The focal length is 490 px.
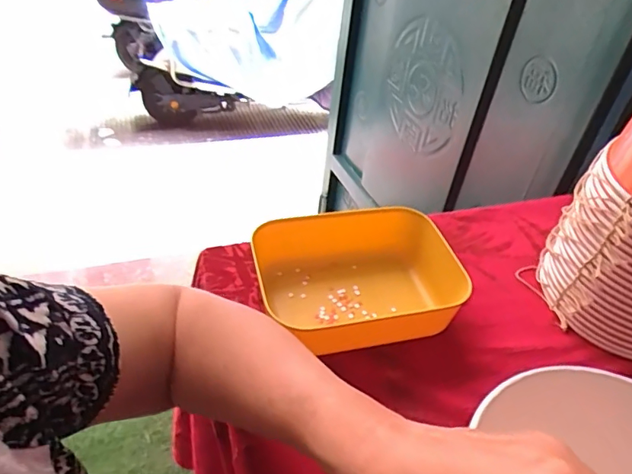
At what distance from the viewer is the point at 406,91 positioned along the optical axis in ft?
3.403

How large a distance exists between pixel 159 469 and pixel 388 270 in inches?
36.50

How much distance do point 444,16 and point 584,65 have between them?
0.318 meters

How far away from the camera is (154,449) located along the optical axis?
1193 millimetres

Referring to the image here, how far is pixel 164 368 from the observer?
327mm

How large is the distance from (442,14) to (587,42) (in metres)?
0.310

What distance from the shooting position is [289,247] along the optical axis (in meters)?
0.510

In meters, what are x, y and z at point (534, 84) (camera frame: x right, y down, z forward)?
(0.327, -0.228, 0.740)

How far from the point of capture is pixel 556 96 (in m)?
0.710

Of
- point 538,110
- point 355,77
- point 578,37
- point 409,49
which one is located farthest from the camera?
point 355,77

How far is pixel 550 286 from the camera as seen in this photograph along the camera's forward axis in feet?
1.725

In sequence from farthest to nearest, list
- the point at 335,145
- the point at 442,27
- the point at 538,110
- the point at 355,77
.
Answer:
1. the point at 335,145
2. the point at 355,77
3. the point at 442,27
4. the point at 538,110

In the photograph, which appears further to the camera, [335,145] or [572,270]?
[335,145]

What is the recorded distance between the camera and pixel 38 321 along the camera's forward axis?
25.9 cm

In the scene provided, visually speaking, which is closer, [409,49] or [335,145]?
[409,49]

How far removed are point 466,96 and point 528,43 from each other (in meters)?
0.153

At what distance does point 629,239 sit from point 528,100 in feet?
1.341

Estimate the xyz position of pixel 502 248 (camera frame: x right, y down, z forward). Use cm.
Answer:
(22.1, 1.3, 58.6)

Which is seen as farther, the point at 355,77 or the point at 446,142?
the point at 355,77

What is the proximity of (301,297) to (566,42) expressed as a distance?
52.6 centimetres

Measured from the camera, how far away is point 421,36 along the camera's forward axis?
957 mm

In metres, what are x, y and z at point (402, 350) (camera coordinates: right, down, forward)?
(0.081, 0.107, 0.463)

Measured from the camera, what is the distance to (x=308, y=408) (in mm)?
245
